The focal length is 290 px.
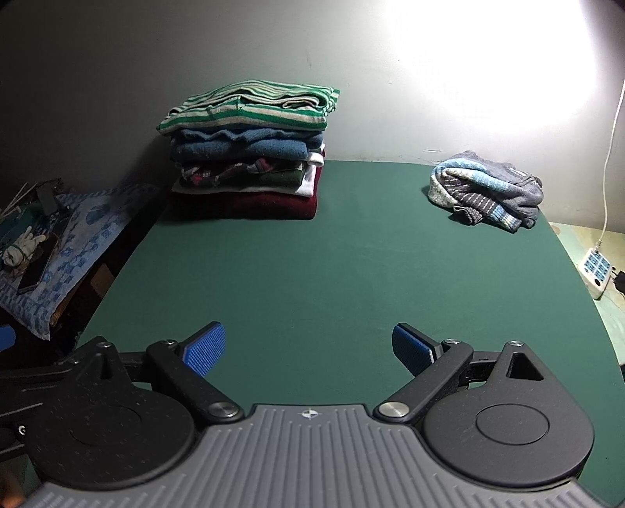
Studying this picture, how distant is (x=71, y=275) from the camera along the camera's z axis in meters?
0.419

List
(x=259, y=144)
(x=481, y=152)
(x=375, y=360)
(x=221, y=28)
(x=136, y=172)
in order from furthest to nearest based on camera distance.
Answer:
(x=136, y=172)
(x=481, y=152)
(x=221, y=28)
(x=259, y=144)
(x=375, y=360)

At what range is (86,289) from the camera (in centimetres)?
51.5

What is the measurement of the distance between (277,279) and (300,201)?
14.0cm

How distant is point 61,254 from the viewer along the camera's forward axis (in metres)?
0.459

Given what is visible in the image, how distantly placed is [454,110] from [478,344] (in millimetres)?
487

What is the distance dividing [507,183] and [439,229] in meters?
0.163

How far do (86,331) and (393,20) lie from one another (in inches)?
29.41

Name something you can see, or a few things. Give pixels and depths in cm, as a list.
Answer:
- green table (312, 254): 41.6 cm

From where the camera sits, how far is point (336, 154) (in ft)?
2.043

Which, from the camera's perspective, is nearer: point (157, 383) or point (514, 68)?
point (157, 383)

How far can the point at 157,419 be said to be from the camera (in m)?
0.048

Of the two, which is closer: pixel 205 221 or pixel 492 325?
pixel 492 325

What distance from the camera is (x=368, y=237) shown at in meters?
0.436

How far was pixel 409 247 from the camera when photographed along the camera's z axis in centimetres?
41.4

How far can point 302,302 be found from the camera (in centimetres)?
35.5

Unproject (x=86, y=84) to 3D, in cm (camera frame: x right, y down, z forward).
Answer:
(-58.7, -44.2, 49.3)

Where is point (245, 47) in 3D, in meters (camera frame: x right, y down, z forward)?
(-0.131, -0.416, 0.469)
